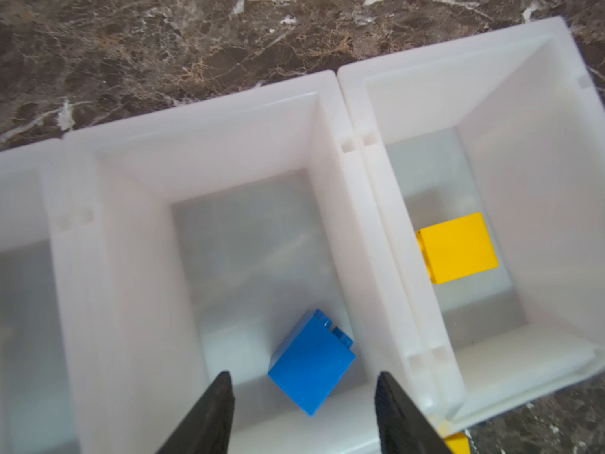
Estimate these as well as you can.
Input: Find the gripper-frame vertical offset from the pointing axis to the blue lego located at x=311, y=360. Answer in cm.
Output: Down: 3cm.
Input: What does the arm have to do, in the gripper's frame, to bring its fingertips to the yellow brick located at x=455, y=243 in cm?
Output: Right: 9cm, up: 1cm, forward: 8cm.
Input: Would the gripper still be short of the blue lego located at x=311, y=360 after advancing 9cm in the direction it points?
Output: No.
